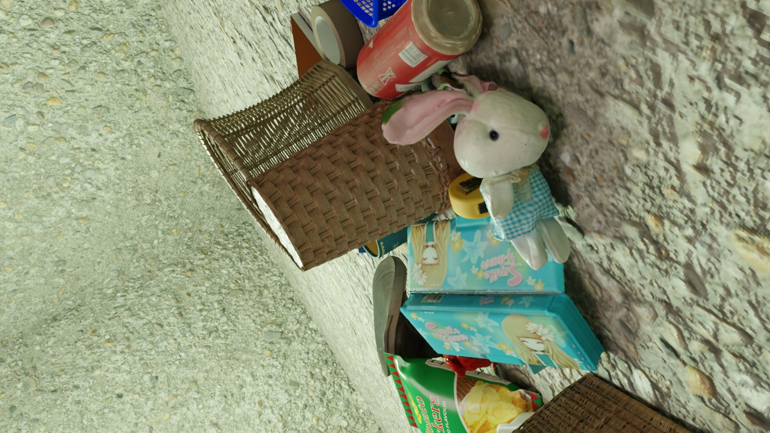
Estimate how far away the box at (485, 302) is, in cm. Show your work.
Opposite edges: (401, 309), (603, 348)
Actual size ≈ 23.0 cm
Apparent size = √((603 − 401)² + (348 − 309)²) = 206 px
Focal length ≈ 550 px
Distance = focal length × actual size ÷ apparent size = 550 × 23.0 ÷ 206 = 61.4 cm
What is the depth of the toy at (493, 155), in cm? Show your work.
Opposite edges: (393, 102), (568, 257)
Actual size ≈ 20.2 cm
Apparent size = √((568 − 393)² + (257 − 102)²) = 234 px
Distance = focal length × actual size ÷ apparent size = 550 × 20.2 ÷ 234 = 47.5 cm
